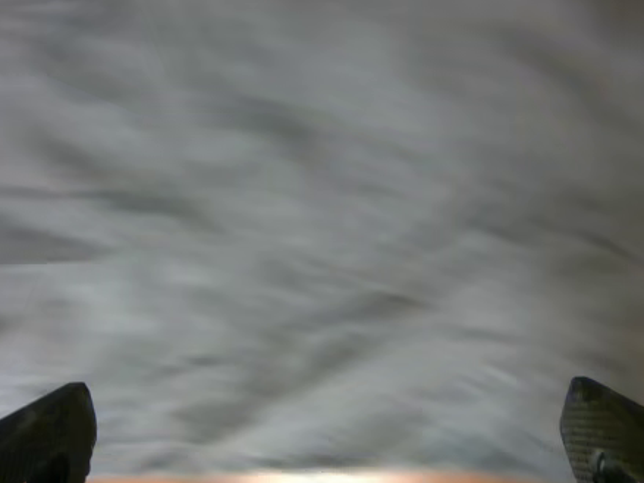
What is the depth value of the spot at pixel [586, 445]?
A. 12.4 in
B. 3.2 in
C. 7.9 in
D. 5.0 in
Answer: B
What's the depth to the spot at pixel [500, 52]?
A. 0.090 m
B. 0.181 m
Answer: B
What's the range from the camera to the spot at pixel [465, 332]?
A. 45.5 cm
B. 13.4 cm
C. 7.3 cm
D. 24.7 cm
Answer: D
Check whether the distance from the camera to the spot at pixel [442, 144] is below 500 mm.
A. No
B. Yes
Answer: B
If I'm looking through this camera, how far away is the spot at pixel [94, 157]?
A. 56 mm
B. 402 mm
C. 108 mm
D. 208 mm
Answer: D
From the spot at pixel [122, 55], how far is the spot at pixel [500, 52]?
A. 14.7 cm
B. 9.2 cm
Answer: A
